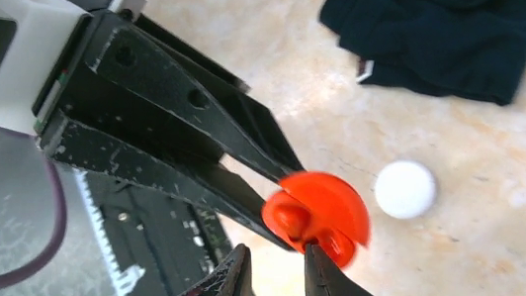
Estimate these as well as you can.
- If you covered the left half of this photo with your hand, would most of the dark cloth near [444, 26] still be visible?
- Yes.
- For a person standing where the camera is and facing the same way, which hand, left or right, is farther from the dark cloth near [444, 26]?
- Left.
